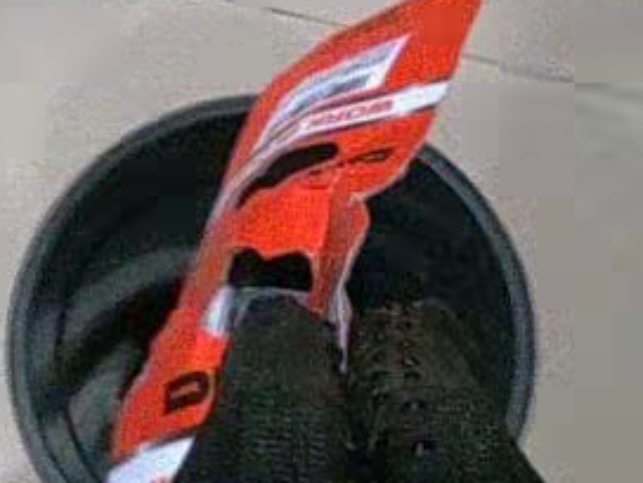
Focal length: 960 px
How far does the point at 622,69 lie from the point of view of this shot?
I'd estimate 746 millimetres.
Quick one: how much further out is the point at 145,20 than the point at 447,380?
Just about 669 millimetres.
Could you estimate how far the point at 83,304 is from the camera?
About 509 millimetres from the camera.
